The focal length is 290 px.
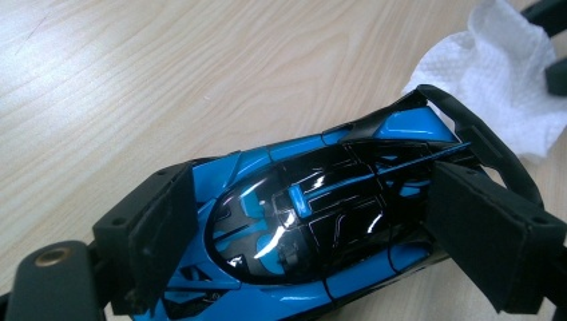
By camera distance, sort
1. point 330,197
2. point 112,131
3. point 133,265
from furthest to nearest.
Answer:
point 112,131 → point 330,197 → point 133,265

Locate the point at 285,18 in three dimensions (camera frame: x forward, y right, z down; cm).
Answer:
(21.2, 0.1, -10.5)

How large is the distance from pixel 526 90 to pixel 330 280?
0.466 feet

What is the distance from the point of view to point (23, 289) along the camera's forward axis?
5.2cm

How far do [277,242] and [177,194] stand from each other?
3.1 centimetres

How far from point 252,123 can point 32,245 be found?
0.106 m

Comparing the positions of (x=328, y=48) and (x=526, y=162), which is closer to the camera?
(x=526, y=162)

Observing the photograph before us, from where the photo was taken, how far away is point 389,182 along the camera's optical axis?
0.089m

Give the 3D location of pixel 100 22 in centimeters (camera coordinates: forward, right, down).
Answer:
(19.4, -12.3, -9.3)

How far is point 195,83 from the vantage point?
168 mm

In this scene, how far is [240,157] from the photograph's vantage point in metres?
0.098

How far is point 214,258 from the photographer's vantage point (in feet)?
0.266

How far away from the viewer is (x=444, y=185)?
3.19 inches

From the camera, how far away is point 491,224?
0.215ft

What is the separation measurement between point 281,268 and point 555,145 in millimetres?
182

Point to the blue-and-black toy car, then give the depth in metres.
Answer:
(314, 221), 0.081 metres

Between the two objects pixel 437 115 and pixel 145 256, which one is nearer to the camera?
pixel 145 256

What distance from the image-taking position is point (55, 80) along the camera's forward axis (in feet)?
0.530
